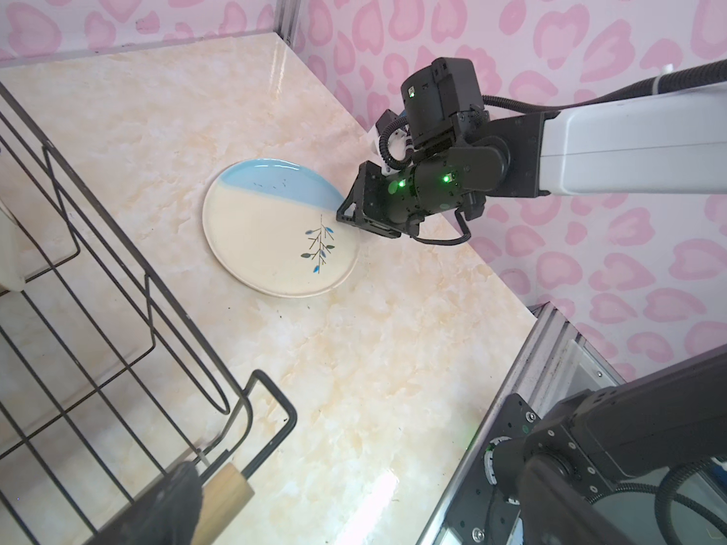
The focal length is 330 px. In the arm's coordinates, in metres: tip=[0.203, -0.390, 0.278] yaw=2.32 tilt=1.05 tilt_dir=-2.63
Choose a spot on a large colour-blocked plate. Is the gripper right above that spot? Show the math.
Large colour-blocked plate: pixel (276, 237)
Where the gripper would land: (246, 497)
Error right in the picture ≈ -0.007 m (as if seen from straight overhead; perspective puts the point's pixel right of the landing spot)
Error up in the picture ≈ 0.279 m
Picture right, in the arm's axes = (cos(yaw), sin(yaw)) = (cos(2.32), sin(2.32)) = (-0.681, 0.732)
Picture up, in the arm's axes = (-sin(yaw), cos(yaw)) = (-0.732, -0.681)
Move = error right · picture right + error up · picture up = -0.007 · (-0.681, 0.732) + 0.279 · (-0.732, -0.681) = (-0.199, -0.195) m
Target = tip + move = (0.203, -0.390) + (-0.199, -0.195) = (0.004, -0.585) m
Length of the move = √((-0.199)² + (-0.195)²) = 0.279 m
Lined up (within 0.02 m)? 0.279 ≥ 0.02, so no
